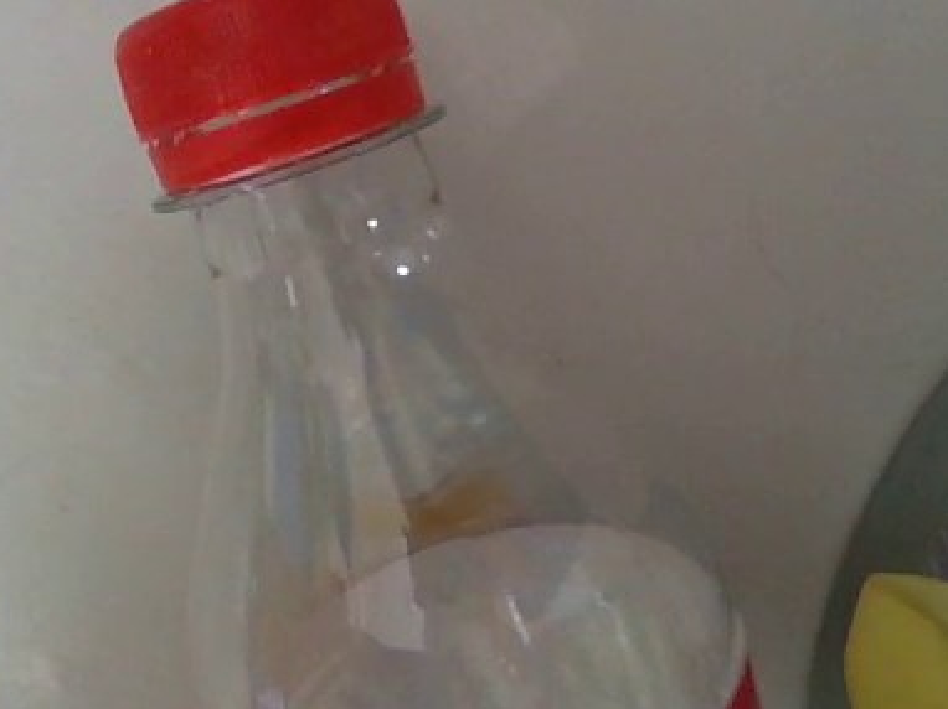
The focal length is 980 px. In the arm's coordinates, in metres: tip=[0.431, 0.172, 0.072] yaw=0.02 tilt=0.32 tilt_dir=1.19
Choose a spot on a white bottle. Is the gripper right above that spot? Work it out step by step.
White bottle: pixel (470, 653)
Where the gripper would land: (411, 606)
Gap right in the picture ≈ 0.006 m
Gap up in the picture ≈ -0.004 m
Picture right, in the arm's axes = (cos(yaw), sin(yaw)) = (cos(0.02), sin(0.02)) = (1.000, 0.020)
Picture up, in the arm's axes = (-sin(yaw), cos(yaw)) = (-0.020, 1.000)
Move = gap right × picture right + gap up × picture up = 0.006 × (1.000, 0.020) + (-0.004) × (-0.020, 1.000) = (0.006, -0.004) m
New position = tip + move = (0.431, 0.172) + (0.006, -0.004) = (0.437, 0.168) m
Length of the move = √(0.006² + (-0.004)²) = 0.007 m
Lined up (within 0.02 m)? 0.007 < 0.02, so yes
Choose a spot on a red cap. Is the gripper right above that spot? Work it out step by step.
Red cap: pixel (284, 65)
Where the gripper would land: (411, 606)
Gap right in the picture ≈ -0.011 m
Gap up in the picture ≈ 0.053 m
Picture right, in the arm's axes = (cos(yaw), sin(yaw)) = (cos(0.02), sin(0.02)) = (1.000, 0.020)
Picture up, in the arm's axes = (-sin(yaw), cos(yaw)) = (-0.020, 1.000)
Move = gap right × picture right + gap up × picture up = -0.011 × (1.000, 0.020) + 0.053 × (-0.020, 1.000) = (-0.012, 0.053) m
New position = tip + move = (0.431, 0.172) + (-0.012, 0.053) = (0.419, 0.225) m
Length of the move = √((-0.012)² + 0.053²) = 0.054 m
Lined up (within 0.02 m)? 0.054 ≥ 0.02, so no
